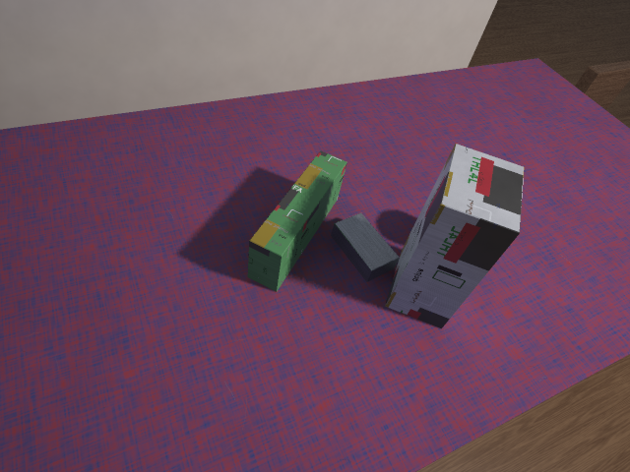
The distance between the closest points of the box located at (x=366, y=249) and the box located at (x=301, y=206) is 2 cm.
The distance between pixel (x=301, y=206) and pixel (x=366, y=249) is 10 cm.
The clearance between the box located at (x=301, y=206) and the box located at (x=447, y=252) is 11 cm.
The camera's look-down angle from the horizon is 50°.
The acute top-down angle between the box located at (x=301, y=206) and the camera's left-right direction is 64°.
